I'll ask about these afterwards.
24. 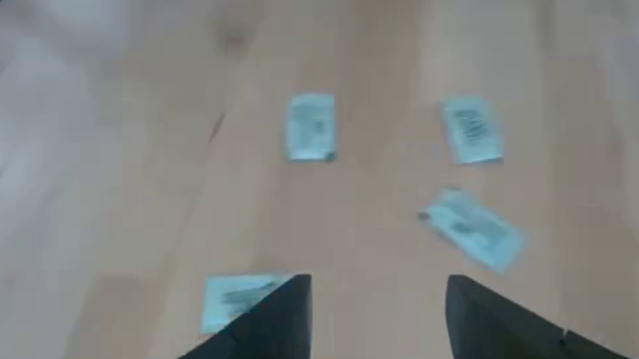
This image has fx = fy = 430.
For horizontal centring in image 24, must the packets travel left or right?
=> Left
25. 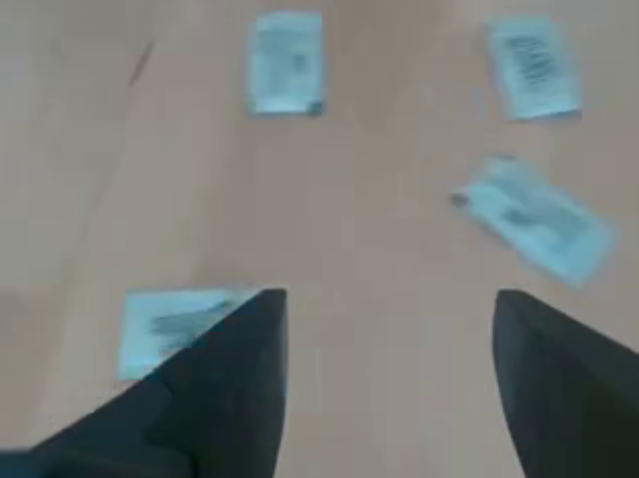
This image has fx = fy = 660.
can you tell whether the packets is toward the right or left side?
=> Right
